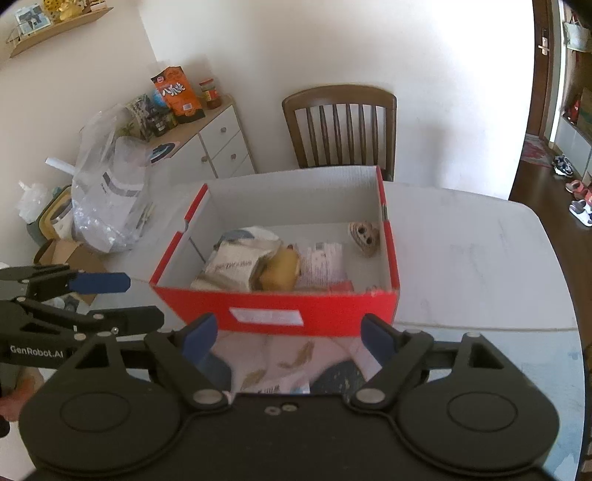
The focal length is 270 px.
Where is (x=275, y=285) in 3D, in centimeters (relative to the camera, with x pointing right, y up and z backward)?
(-1.8, -4.0, -35.1)

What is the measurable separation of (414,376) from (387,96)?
1.042 meters

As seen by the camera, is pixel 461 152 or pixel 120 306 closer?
pixel 120 306

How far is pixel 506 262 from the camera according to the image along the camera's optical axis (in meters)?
0.330

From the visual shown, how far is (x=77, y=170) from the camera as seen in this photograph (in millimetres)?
429

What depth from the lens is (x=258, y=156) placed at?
131.3 cm

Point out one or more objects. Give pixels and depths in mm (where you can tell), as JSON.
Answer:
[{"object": "silver snack packet", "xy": [233, 266], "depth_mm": 329}, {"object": "white drawer cabinet", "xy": [215, 148], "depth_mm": 1027}, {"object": "wooden chair", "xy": [338, 95], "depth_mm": 935}, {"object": "clear plastic bag", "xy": [111, 192]}, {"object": "red cardboard box", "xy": [281, 315], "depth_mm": 293}, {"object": "pink-white packet", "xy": [322, 263], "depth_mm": 352}]

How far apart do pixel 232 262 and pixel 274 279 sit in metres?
0.058

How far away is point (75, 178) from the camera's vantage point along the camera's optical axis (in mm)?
414

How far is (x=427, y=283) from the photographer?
1.136 ft

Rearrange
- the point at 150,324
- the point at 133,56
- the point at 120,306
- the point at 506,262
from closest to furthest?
the point at 150,324 < the point at 506,262 < the point at 120,306 < the point at 133,56

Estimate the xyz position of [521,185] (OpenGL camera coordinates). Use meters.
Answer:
(1.623, 0.479, -1.379)

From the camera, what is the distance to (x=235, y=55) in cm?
92.1

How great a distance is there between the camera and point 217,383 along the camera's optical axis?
12.39 inches

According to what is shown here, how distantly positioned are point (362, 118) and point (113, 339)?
1137mm

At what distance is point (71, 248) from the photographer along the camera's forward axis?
41.9 cm

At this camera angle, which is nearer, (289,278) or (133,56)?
(289,278)

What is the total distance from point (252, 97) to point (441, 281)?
1.093 metres
